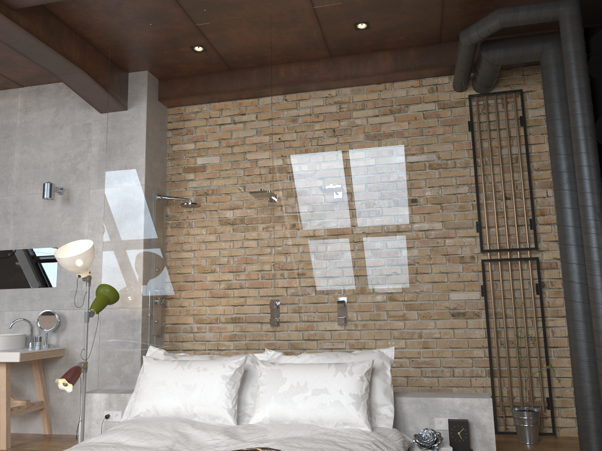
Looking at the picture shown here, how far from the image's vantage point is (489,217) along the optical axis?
4.45 metres

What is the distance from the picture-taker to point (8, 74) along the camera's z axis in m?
5.03

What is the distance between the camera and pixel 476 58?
14.9 feet

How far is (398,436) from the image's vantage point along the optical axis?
291 cm

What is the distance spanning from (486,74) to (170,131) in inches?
103

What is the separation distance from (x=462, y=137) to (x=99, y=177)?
3329 mm

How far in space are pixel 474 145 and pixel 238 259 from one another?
2307 millimetres

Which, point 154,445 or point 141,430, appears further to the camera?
point 141,430

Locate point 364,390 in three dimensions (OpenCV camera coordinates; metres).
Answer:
(0.37, 0.95, 3.00)

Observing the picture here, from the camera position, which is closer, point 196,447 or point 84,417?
point 196,447

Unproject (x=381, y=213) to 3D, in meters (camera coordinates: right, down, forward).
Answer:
(0.57, -0.09, 3.68)

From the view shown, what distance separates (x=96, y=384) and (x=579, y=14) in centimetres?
479

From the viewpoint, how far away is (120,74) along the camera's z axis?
14.2ft

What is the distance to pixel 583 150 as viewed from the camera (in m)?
3.34

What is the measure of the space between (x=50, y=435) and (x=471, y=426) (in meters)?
3.63

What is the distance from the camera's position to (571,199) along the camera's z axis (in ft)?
12.3

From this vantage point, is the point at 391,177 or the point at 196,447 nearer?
the point at 196,447

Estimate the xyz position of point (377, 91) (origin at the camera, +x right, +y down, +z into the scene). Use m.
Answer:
(0.56, -0.98, 3.82)

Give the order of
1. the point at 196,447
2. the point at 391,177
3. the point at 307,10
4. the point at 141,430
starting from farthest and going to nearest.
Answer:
1. the point at 307,10
2. the point at 391,177
3. the point at 141,430
4. the point at 196,447

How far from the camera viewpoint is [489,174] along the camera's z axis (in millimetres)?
4503

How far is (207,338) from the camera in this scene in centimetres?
383

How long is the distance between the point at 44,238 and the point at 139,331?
1.75 m

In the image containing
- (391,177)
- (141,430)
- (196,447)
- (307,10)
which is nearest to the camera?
(196,447)
